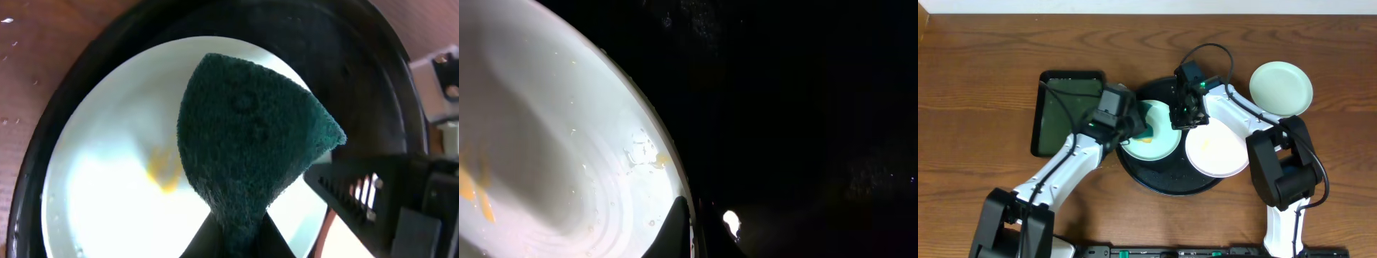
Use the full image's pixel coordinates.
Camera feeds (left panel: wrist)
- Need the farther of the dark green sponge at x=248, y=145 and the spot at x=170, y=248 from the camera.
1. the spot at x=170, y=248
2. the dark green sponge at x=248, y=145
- 1
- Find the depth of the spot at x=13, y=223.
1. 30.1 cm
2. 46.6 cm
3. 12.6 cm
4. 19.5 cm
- 3
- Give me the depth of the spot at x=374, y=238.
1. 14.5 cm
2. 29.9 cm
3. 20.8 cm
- 1
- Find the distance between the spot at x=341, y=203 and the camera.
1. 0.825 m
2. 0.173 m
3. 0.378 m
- 2
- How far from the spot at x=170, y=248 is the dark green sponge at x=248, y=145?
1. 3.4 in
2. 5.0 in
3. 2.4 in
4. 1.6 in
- 2
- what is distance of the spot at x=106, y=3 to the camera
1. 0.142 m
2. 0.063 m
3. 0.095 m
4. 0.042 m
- 1
